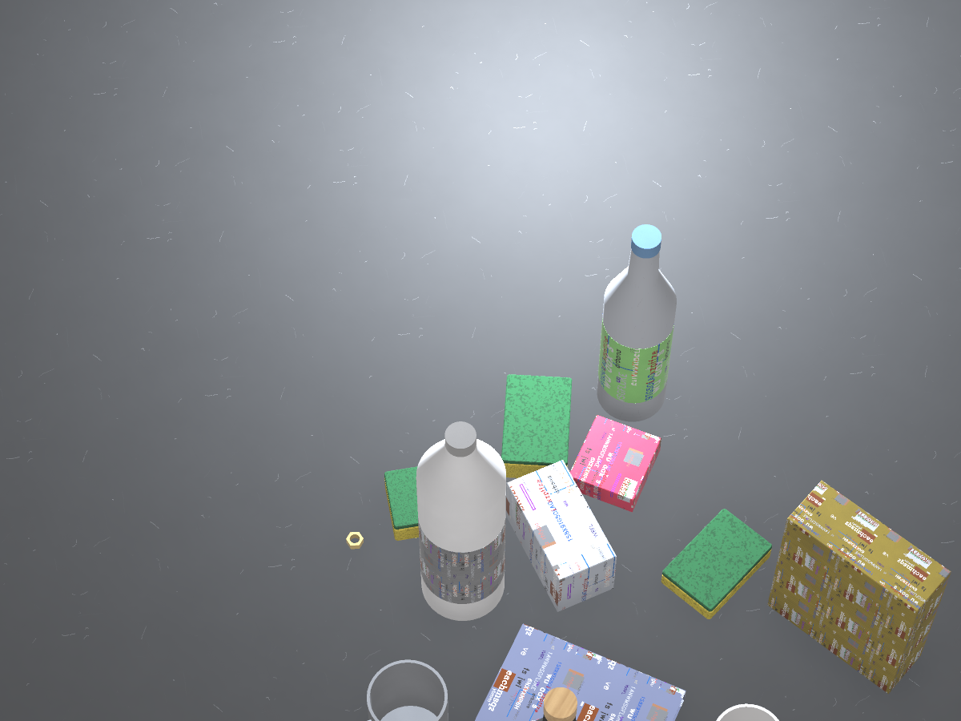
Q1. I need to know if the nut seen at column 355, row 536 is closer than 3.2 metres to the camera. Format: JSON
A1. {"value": true}

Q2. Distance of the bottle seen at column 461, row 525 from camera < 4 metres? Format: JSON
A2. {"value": true}

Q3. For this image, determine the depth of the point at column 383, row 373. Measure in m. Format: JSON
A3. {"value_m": 2.66}

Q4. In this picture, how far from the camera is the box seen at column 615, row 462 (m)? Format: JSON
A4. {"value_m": 2.57}

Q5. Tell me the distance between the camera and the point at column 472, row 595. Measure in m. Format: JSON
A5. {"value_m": 2.45}

